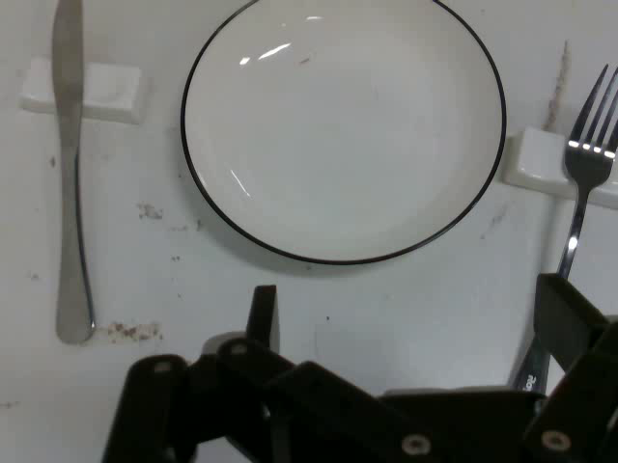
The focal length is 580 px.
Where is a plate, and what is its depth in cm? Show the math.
Pixel: (344, 121)
Edges: (182, 132), (504, 132)
Apparent size = 504 - 182 = 322 px
Real size ≈ 18.4 cm
Distance = focal length × real size / apparent size = 580 × 18.4 / 322 = 33.1 cm
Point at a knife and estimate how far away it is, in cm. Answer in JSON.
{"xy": [73, 315], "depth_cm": 33.1}
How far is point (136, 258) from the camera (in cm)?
34.3
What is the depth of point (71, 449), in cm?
31.1
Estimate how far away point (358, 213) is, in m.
0.344
